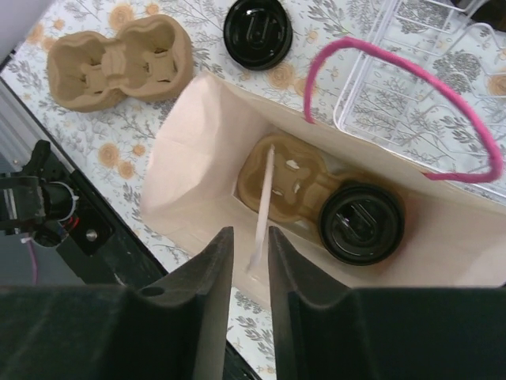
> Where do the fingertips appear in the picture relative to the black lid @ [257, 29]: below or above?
below
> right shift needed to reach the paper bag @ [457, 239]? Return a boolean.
true
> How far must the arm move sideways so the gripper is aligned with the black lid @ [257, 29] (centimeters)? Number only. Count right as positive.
0.5
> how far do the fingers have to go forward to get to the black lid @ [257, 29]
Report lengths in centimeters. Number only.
35.3
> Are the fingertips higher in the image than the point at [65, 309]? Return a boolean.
true
